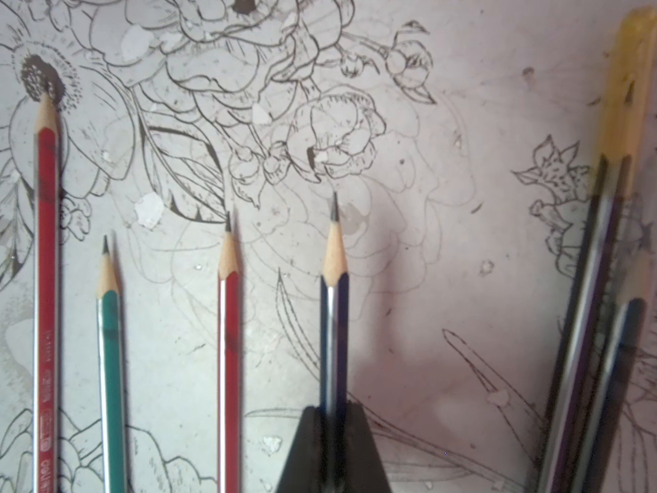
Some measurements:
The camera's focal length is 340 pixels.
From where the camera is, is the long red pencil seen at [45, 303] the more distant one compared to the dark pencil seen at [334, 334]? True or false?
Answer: true
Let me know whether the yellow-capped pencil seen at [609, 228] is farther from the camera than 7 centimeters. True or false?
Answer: true
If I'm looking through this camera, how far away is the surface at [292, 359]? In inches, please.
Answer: 4.6 inches
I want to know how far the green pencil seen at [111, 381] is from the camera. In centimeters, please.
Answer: 12.5 centimeters
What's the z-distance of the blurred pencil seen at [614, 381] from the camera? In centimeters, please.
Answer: 9.3 centimeters
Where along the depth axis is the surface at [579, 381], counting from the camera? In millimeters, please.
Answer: 96 millimeters
